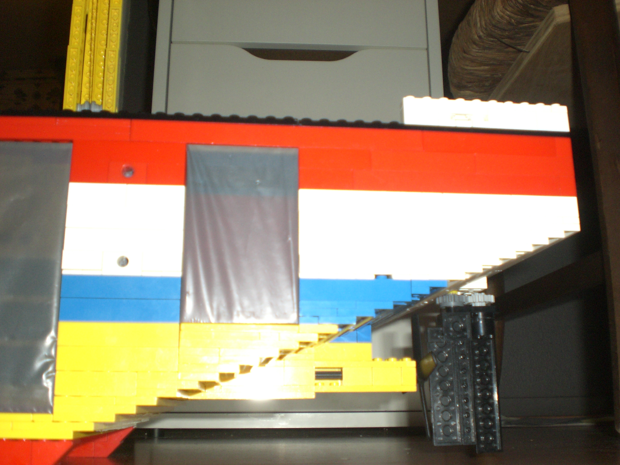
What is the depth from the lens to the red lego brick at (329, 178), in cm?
29.7
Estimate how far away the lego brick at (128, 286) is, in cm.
27.8
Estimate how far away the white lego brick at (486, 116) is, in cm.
31.6
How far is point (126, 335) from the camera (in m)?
0.273
